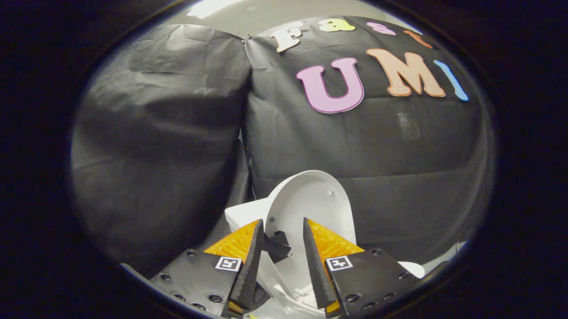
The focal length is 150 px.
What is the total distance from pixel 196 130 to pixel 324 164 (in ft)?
1.825

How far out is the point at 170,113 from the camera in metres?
0.360

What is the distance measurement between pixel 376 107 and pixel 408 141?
0.207 meters

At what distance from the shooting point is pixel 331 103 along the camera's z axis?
561 mm

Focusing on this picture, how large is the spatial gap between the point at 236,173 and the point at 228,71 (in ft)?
2.074

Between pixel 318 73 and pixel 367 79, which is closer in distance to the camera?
pixel 367 79

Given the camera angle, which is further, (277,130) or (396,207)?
(277,130)

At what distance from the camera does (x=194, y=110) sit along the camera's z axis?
45.1 centimetres

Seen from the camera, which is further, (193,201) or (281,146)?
(281,146)

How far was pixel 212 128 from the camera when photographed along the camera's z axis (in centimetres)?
54.0

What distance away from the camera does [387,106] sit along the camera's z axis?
17.00 inches

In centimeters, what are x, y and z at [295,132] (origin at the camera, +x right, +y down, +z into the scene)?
(3.8, -17.8, 66.2)

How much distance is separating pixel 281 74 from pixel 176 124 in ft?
2.005

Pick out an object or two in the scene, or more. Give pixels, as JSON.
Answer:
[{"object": "white oval plastic toilet lid", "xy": [310, 208]}, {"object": "white ceramic tank", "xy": [242, 215]}]

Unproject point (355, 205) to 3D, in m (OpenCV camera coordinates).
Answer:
(0.296, 0.199, 0.558)

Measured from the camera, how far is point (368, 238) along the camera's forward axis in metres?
0.523

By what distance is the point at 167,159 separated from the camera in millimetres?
372

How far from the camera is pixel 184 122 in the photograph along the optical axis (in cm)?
42.1
